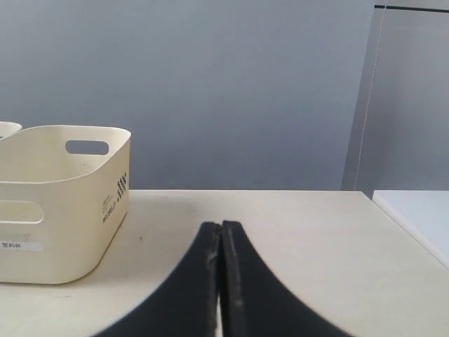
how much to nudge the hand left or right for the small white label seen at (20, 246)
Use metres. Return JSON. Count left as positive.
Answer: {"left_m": 0.235}
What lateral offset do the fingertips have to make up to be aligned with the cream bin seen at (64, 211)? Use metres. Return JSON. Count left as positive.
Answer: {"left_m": 0.179}
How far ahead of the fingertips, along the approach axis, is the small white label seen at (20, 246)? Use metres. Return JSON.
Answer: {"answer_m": 0.247}
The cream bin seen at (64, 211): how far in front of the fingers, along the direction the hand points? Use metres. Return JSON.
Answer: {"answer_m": 0.250}
